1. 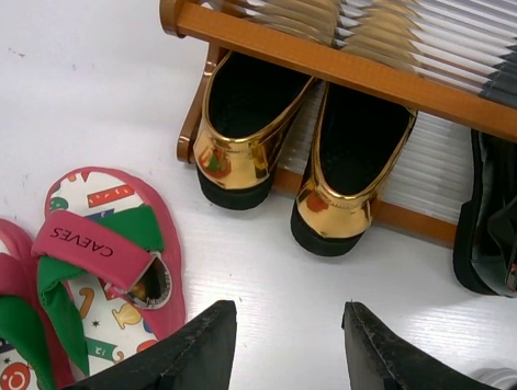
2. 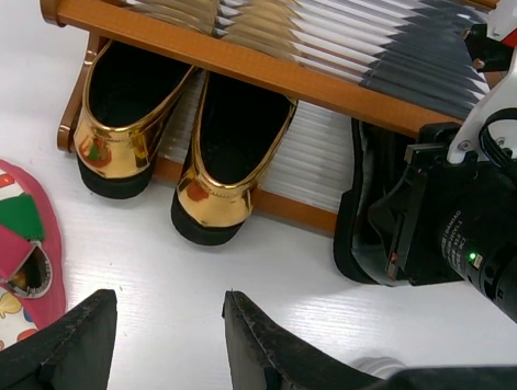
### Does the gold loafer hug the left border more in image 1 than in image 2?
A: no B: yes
A

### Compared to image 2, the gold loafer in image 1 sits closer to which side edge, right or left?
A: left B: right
B

